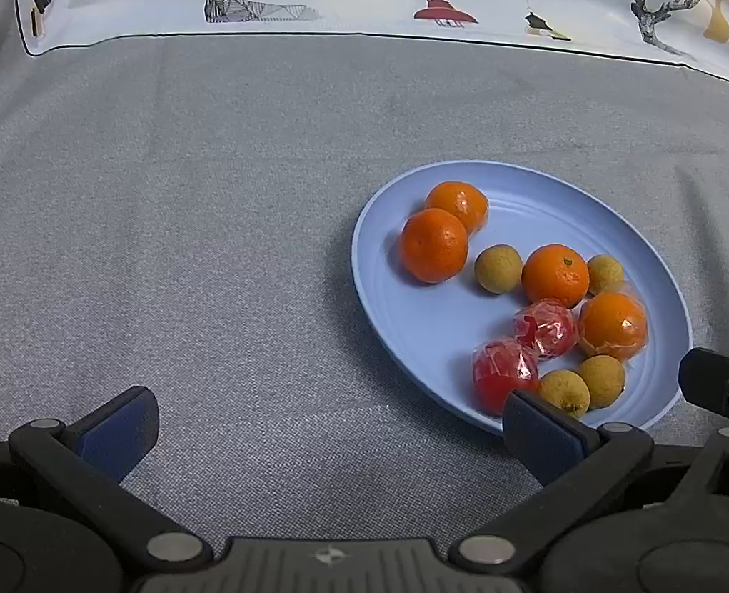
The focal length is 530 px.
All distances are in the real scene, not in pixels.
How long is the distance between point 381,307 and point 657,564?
8.59 inches

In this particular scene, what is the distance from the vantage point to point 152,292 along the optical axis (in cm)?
25.5

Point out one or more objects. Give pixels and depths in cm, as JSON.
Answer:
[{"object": "grey cloth", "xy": [136, 216], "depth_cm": 28.8}]

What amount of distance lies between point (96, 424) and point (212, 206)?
0.218 m

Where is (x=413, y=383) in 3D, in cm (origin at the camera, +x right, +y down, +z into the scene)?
(2.3, 4.0, 24.6)

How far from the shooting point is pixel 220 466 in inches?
8.04

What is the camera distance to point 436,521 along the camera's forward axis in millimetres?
203

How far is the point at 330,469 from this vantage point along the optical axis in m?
0.212

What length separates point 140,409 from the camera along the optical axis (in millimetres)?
128

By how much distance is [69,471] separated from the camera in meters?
0.075

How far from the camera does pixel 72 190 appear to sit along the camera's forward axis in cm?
29.2

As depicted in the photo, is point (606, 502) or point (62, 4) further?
point (62, 4)

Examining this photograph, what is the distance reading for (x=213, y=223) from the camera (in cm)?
29.5

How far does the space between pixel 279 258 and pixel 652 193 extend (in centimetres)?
31.6

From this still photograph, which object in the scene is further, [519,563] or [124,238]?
[124,238]

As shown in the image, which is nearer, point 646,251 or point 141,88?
point 646,251

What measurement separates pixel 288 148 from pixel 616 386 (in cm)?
25.7

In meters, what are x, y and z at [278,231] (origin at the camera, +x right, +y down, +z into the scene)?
(-0.049, -0.037, 0.301)
